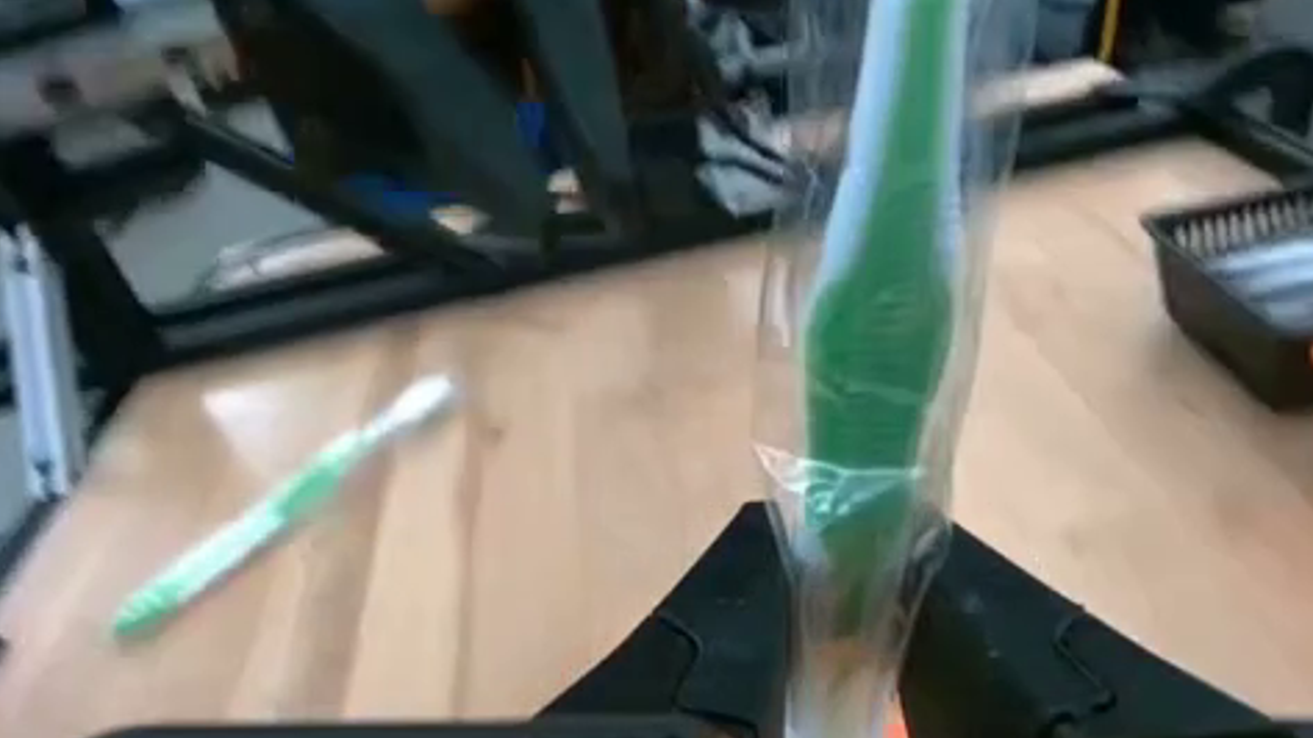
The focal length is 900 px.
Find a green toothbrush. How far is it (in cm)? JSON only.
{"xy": [303, 492], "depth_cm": 44.1}
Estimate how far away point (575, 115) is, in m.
0.134
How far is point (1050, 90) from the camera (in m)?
0.682
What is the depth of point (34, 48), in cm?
15.5
